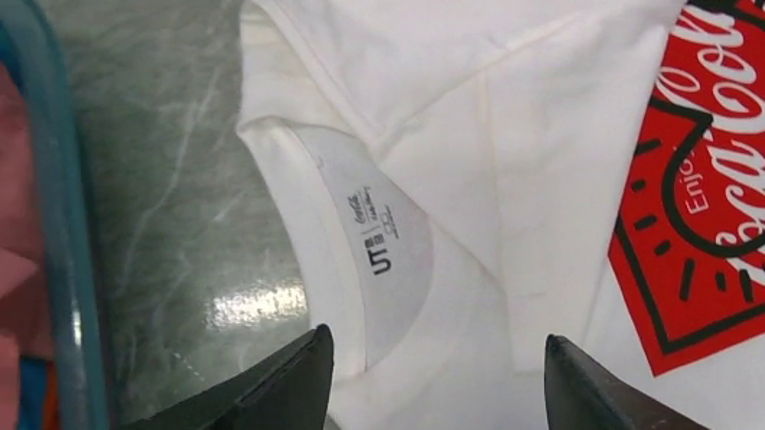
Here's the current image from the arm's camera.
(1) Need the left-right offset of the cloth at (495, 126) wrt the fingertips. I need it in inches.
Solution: 0.9 in to the right.
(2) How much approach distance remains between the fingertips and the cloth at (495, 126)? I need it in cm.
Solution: That'd be 19.6 cm.
